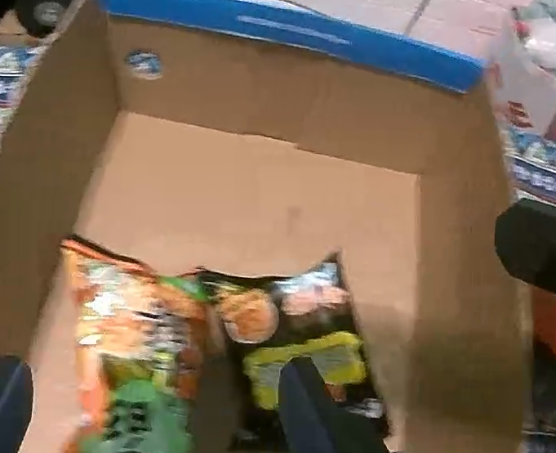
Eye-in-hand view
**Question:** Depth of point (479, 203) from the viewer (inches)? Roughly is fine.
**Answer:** The depth is 10 in.

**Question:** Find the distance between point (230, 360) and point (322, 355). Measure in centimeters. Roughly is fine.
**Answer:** Looks like 5 cm.

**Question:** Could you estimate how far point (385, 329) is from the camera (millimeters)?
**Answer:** Roughly 295 mm.

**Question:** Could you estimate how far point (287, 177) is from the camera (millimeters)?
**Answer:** That's 331 mm.

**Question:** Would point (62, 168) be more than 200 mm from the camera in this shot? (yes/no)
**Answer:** yes

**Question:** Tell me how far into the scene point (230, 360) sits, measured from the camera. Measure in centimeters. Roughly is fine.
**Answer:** The camera is 24 cm from point (230, 360).

